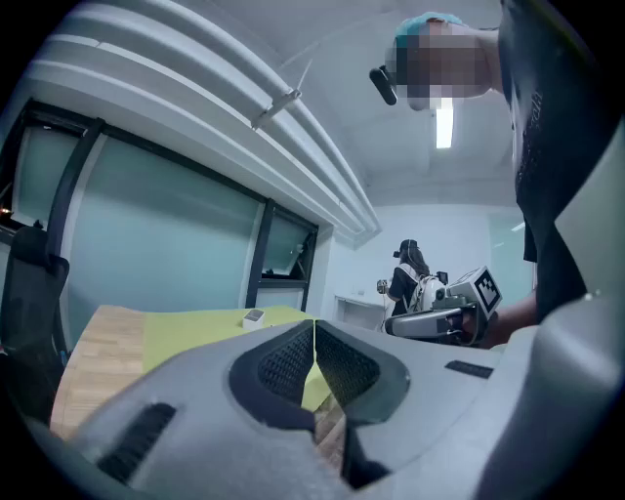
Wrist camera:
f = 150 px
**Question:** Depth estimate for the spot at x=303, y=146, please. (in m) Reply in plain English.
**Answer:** I'd say 0.97 m.

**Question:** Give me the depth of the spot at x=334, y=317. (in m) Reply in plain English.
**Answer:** Estimated at 2.28 m.

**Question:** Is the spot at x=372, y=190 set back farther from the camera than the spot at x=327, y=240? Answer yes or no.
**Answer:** Yes.

